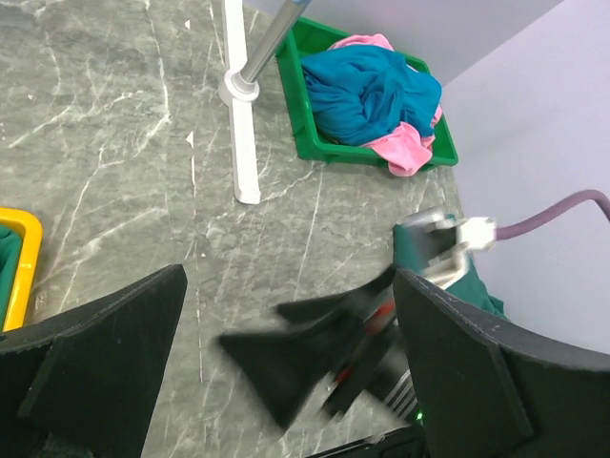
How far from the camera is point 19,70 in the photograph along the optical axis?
0.412 m

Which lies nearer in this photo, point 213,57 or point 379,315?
point 379,315

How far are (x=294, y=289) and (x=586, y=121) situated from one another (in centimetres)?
61.1

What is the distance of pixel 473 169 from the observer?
841mm

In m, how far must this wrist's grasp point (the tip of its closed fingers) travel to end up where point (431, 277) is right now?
0.111

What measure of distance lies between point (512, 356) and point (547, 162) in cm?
79.7

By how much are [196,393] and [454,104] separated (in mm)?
836

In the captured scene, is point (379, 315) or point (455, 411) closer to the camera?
point (455, 411)

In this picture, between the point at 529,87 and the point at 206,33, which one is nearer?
the point at 206,33

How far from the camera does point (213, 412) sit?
1.366 feet

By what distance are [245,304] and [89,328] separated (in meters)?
0.398

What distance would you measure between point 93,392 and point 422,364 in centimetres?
9.0

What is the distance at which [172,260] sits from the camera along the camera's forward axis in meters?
0.441

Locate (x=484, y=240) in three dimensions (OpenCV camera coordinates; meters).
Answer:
(0.103, 0.005, 0.211)

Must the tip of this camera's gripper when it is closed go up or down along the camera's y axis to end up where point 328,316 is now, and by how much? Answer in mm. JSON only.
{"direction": "down", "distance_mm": 28}

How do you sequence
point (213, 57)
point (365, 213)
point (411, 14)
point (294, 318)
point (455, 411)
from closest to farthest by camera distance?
point (455, 411), point (294, 318), point (213, 57), point (365, 213), point (411, 14)

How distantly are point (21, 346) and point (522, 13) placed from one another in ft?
3.076

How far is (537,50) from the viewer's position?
74.2 centimetres

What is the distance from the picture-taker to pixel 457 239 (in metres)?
0.216

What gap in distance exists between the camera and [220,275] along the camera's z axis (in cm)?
46.9

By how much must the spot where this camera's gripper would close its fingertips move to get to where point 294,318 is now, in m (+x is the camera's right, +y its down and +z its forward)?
(-0.002, 0.057, 0.174)

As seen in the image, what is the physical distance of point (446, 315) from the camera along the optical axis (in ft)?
0.314

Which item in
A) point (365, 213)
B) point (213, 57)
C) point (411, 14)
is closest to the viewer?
point (213, 57)

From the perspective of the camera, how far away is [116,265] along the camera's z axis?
1.334 ft

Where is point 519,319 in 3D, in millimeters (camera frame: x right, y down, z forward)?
(433, 176, 740)

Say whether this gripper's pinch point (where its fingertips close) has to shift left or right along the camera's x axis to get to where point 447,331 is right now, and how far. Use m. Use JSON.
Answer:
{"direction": "right", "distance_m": 0.043}

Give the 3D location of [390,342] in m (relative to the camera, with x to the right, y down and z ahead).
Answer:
(0.049, 0.063, 0.211)
